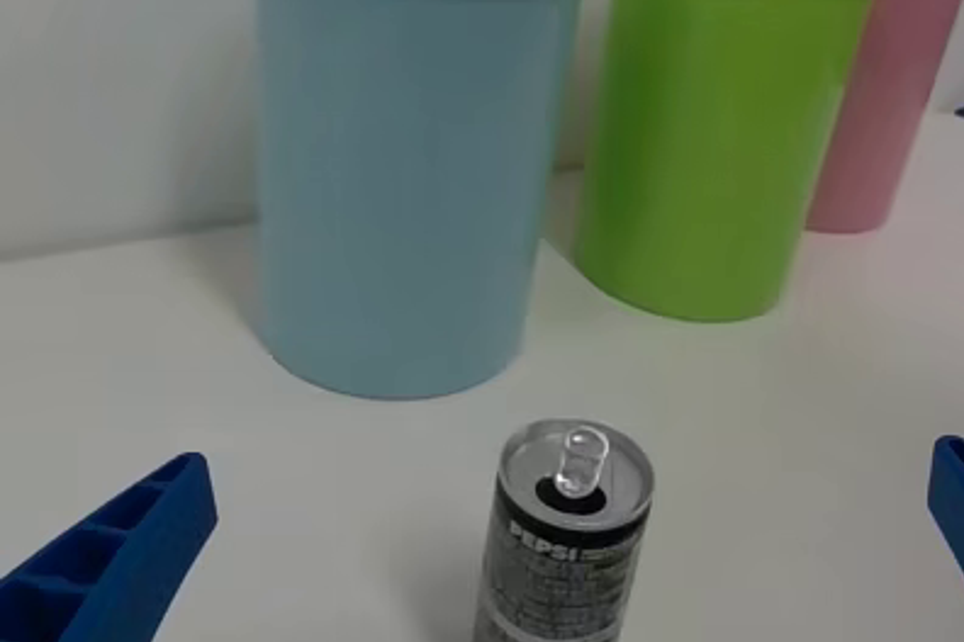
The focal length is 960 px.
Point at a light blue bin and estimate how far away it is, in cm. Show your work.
Pixel: (410, 142)
Endpoints: (259, 151), (553, 151)
Apparent size = 553 - 259 = 294 px
Physical size ≈ 14.3 cm
Depth = focal length · physical size / apparent size = 960 · 14.3 / 294 = 46.7 cm
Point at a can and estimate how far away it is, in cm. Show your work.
Pixel: (561, 606)
Endpoints: (483, 565), (629, 590)
Apparent size = √((629 - 483)² + (590 - 565)²) = 148 px
Physical size ≈ 5.0 cm
Depth = focal length · physical size / apparent size = 960 · 5.0 / 148 = 32.4 cm
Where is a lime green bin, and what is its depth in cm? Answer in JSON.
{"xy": [716, 110], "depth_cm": 54.5}
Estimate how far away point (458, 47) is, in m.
0.407
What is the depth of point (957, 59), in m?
1.034
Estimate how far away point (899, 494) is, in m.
0.476
